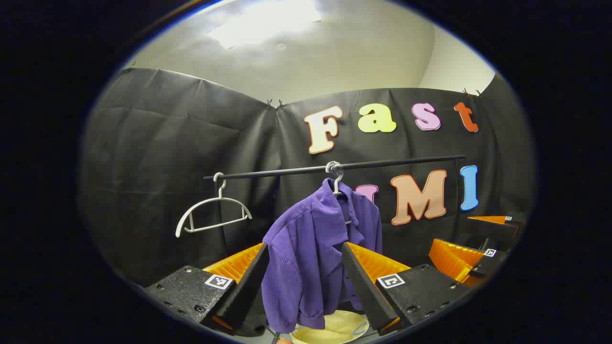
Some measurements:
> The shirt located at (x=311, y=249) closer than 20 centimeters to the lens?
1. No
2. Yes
1. No
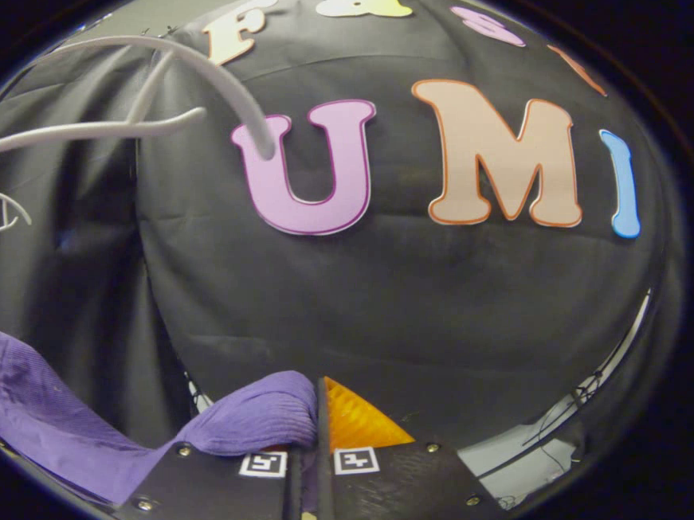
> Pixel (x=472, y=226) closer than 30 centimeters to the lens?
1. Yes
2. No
2. No
